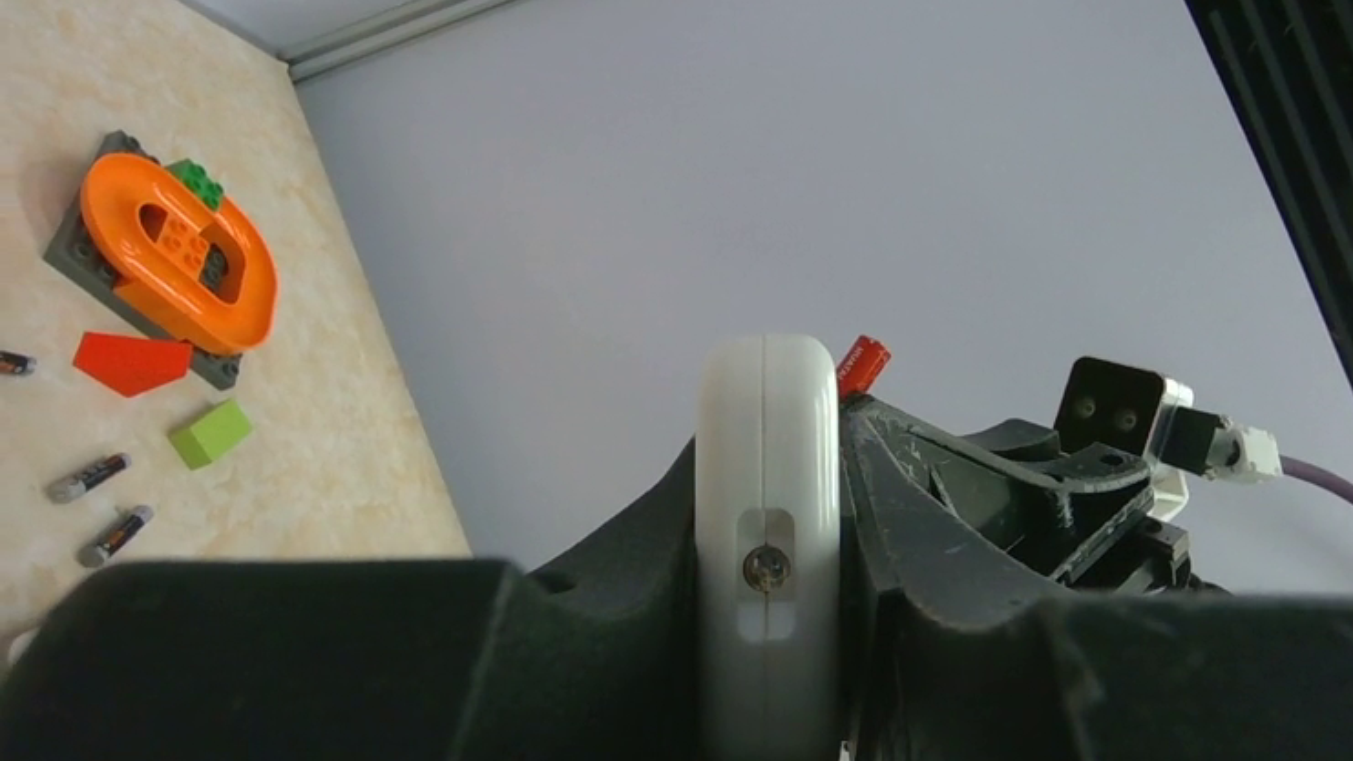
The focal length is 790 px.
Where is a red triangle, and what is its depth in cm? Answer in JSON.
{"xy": [132, 364], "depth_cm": 43.2}
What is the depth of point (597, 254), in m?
0.854
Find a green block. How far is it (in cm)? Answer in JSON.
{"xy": [207, 438], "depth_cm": 46.9}
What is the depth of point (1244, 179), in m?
0.868
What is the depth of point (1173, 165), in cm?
86.7
